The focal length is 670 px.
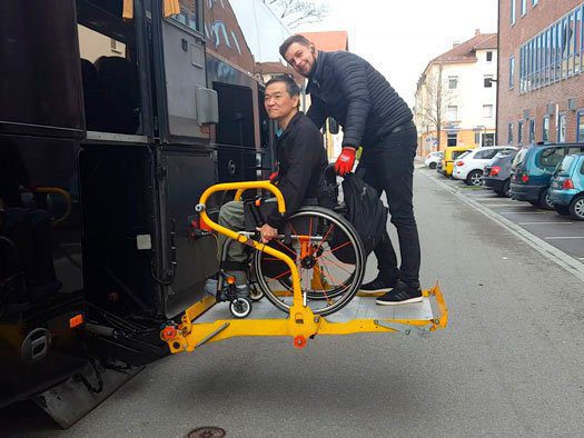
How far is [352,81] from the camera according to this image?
4.23 meters

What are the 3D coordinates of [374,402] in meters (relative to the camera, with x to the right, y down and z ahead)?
(0.54, 1.21, 4.43)

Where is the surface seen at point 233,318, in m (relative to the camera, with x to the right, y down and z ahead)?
(-0.36, 0.61, 4.10)

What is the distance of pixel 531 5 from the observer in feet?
115

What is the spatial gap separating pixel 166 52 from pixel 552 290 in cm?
579

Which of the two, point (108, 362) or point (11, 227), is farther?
point (108, 362)

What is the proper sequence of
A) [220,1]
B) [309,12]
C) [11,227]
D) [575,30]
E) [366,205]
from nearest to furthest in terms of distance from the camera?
[11,227] < [366,205] < [220,1] < [575,30] < [309,12]

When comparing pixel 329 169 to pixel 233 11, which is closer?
pixel 329 169

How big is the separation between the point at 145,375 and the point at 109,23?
2546 mm

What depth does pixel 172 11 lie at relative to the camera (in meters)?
4.29

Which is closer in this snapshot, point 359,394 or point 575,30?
point 359,394

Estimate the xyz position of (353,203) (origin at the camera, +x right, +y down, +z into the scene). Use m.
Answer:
(0.39, -0.09, 4.25)

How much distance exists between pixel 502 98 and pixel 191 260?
41.8 m

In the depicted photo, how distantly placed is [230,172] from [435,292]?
7.16ft

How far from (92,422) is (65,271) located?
123 centimetres

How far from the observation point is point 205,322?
4030 mm

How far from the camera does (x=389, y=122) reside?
176 inches

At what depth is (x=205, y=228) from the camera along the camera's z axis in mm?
4183

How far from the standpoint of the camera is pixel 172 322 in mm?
4209

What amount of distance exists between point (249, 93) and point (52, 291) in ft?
12.6

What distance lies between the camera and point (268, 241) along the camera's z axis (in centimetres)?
405

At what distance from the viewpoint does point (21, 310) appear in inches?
122

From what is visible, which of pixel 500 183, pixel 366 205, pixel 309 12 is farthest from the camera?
pixel 309 12
